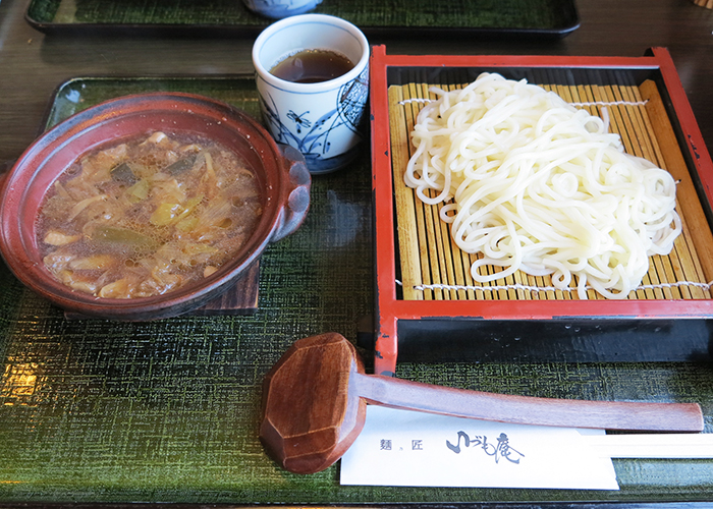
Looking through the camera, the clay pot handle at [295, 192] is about 38.9 centimeters away.
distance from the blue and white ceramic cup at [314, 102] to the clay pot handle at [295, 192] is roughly 6.6 centimeters
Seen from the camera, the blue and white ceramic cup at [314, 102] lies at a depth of 42.3 centimeters.
